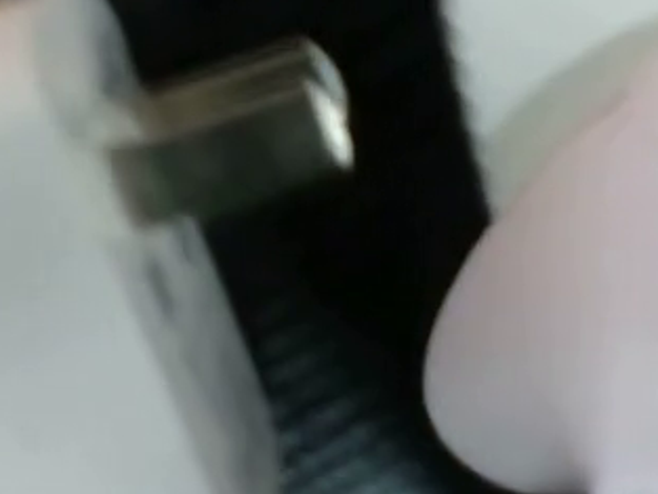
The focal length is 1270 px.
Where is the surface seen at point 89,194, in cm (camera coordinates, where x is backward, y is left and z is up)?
(-7.6, 1.4, 0.3)

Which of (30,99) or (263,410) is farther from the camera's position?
(263,410)

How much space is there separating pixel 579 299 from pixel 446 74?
2.0 centimetres

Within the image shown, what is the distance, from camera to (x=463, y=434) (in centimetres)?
10.2

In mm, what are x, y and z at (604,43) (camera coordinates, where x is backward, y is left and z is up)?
(-94, -20, 15)

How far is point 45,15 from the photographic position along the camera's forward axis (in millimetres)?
78

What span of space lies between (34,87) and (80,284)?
0.012m

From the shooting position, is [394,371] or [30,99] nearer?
[30,99]

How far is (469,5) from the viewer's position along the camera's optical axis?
93 millimetres

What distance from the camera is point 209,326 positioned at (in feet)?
0.306

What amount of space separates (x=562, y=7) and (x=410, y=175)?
0.057 ft

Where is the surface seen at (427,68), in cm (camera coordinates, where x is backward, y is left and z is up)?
(-9.7, -0.8, 1.4)

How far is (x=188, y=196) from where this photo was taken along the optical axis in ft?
0.268

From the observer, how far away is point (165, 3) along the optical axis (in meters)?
0.094

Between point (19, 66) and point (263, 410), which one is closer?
point (19, 66)

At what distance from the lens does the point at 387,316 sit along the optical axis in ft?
0.347

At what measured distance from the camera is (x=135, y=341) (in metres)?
0.080

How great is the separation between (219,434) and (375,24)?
3.3 centimetres

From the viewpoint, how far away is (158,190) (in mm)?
81

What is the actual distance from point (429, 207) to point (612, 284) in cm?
1.7
